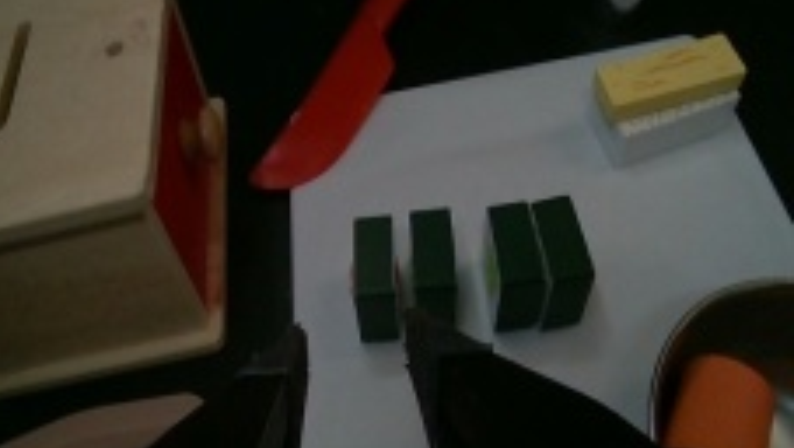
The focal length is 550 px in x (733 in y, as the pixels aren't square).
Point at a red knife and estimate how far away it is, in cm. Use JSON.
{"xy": [358, 75], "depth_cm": 37.8}
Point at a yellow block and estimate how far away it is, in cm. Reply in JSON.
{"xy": [708, 68], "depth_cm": 30.2}
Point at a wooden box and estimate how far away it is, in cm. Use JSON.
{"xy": [61, 141], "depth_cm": 25.2}
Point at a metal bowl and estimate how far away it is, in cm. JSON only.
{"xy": [753, 323], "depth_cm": 23.0}
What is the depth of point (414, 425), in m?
0.271
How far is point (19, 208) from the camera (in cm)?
23.8
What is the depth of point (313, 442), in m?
0.273
